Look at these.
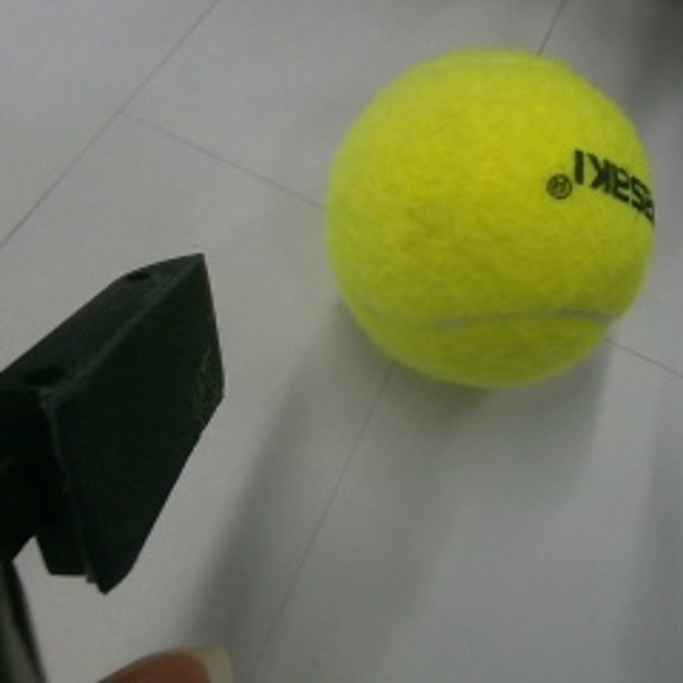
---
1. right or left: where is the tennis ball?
right
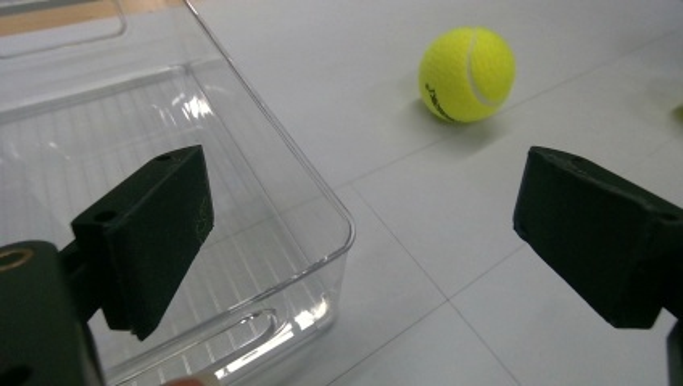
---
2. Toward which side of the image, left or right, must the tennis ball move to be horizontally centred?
left
